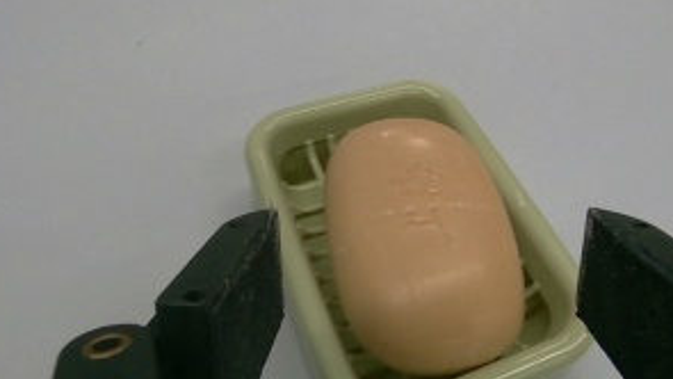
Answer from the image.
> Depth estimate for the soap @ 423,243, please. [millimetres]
143 mm
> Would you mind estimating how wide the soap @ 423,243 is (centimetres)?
5.6 cm
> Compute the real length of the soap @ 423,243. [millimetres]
85 mm
